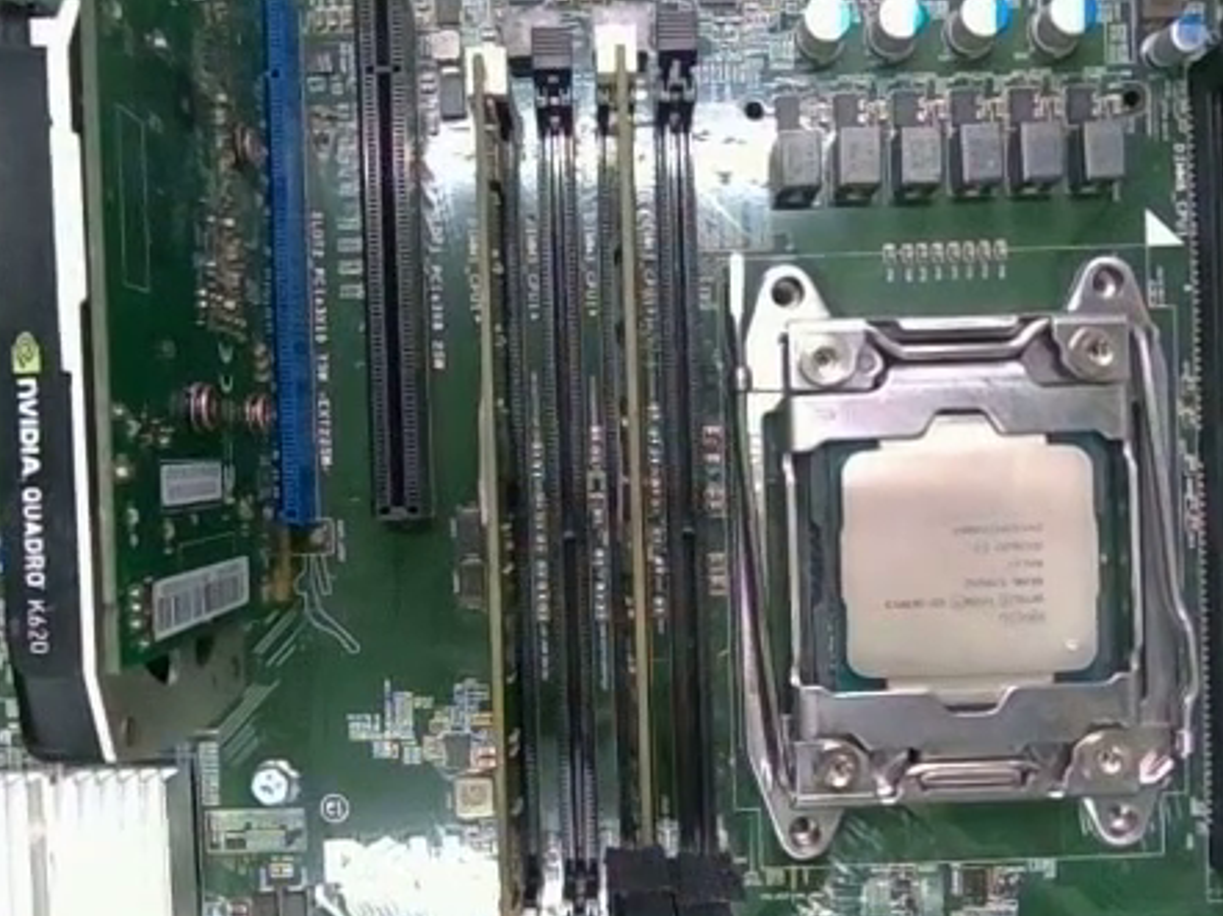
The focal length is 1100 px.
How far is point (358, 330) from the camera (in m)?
0.192
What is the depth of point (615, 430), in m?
0.190
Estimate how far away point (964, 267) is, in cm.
19.1
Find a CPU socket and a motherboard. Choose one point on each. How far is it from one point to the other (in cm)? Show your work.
CPU socket: pixel (964, 618), depth ≈ 18.5 cm
Motherboard: pixel (452, 352), depth ≈ 19.1 cm
Gap in the image plane ≈ 9.8 cm
Depth gap = 19.1 - 18.5 = 0.6 cm
Straight-line distance = √(gap in the image plane² + depth gap²) = √(9.8² + 0.6²) = 9.8 cm
